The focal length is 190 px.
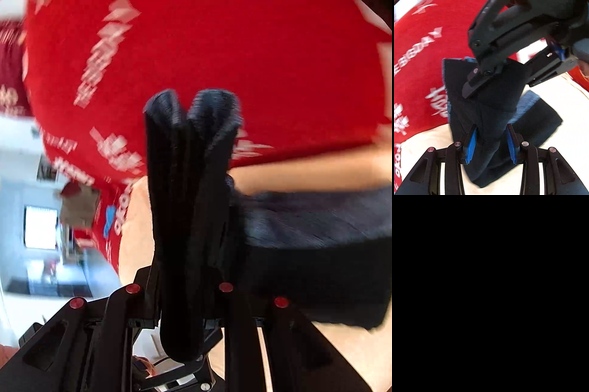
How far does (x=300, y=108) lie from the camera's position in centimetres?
16.0

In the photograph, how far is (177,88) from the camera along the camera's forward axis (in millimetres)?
217

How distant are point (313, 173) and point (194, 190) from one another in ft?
0.810

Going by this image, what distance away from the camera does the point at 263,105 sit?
7.15 inches

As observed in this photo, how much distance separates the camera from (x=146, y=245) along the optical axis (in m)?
0.594

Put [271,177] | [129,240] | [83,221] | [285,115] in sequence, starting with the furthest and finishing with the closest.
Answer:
[83,221], [129,240], [271,177], [285,115]

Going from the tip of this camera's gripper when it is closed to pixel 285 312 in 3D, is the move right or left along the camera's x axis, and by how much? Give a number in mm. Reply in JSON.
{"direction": "right", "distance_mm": 49}

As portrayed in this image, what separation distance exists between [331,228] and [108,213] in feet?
3.576

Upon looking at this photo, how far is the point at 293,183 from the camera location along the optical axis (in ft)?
0.892

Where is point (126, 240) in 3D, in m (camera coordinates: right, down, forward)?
(-0.291, 0.187, 0.727)

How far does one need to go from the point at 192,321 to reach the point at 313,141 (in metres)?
0.242

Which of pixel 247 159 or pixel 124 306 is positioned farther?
pixel 247 159

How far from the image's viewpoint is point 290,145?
23.5 centimetres

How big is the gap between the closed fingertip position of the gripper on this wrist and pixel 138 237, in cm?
56.8

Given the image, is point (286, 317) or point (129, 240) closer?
point (286, 317)

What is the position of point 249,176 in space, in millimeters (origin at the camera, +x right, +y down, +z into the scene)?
(103, -37, 345)

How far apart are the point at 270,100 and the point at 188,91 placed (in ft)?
0.347

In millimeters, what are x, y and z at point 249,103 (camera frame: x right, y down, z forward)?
(63, -106, 189)

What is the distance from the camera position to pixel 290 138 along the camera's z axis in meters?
0.219

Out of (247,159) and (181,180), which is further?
(247,159)

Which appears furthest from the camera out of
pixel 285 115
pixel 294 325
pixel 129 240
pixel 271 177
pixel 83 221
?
pixel 83 221

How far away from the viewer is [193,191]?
79 mm

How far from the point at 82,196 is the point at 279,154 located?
5.166ft

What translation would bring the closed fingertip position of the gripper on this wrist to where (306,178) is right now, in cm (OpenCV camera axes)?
(18.5, -7.0, 12.5)

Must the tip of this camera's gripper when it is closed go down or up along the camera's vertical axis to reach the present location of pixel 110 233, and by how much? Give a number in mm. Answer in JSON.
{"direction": "down", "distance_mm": 171}

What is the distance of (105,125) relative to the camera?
0.380 m

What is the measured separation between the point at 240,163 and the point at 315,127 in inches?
7.26
